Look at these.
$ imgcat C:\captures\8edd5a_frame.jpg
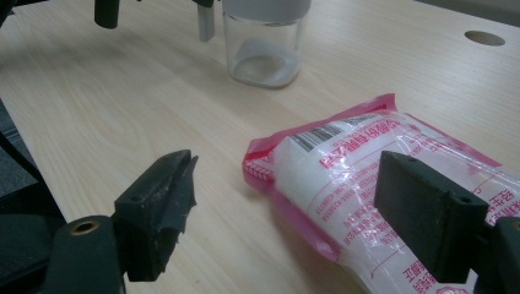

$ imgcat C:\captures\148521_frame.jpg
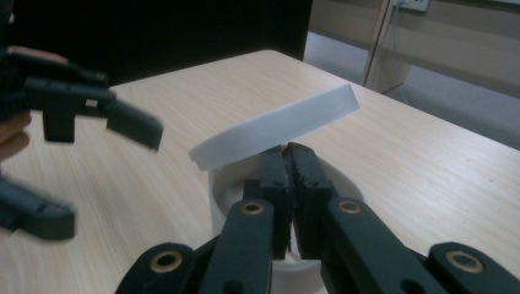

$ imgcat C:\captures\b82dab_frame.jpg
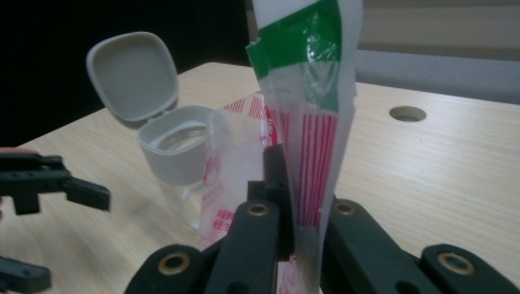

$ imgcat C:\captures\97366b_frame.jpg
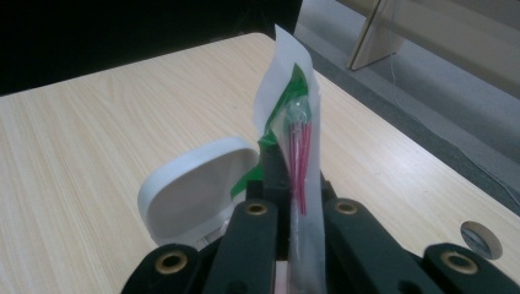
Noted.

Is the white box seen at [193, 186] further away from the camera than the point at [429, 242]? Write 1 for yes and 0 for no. 0
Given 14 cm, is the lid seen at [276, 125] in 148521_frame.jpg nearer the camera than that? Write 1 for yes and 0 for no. 1
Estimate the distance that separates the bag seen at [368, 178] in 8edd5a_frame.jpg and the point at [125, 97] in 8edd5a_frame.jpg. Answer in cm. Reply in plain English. ~23.5 cm
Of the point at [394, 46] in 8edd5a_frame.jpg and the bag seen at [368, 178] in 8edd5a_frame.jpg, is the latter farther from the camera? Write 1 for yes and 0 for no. 0
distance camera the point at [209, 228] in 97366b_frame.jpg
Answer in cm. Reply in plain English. Around 18.7 cm.
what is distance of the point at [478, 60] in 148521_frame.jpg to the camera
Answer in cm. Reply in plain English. Somewhere near 127.5 cm.
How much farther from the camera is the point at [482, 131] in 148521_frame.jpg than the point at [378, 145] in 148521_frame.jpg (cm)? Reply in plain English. Roughly 120.3 cm farther from the camera.
